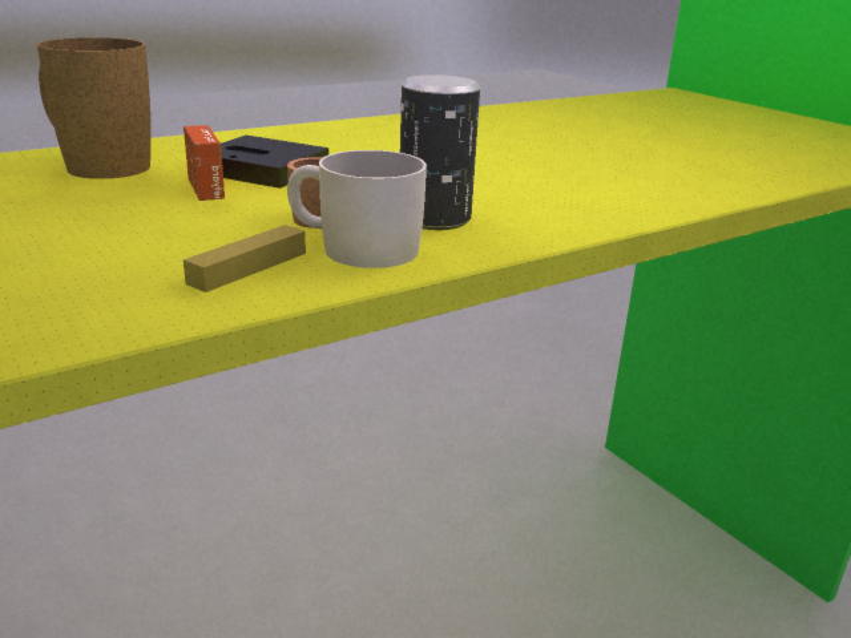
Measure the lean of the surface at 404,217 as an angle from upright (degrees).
2 degrees

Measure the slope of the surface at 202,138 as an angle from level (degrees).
2 degrees

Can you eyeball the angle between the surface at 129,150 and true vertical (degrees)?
7 degrees

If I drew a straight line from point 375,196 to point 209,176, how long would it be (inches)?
8.9 inches

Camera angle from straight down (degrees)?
64 degrees

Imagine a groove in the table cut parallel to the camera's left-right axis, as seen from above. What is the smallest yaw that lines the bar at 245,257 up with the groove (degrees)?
54 degrees

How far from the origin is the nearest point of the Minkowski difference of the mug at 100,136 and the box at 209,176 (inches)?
1.9 inches

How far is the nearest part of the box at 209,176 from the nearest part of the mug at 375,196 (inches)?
4.8 inches

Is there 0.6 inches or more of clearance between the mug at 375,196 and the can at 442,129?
yes

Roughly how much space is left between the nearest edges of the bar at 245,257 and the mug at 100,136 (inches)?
10.0 inches

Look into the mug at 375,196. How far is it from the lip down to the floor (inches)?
2.7 inches

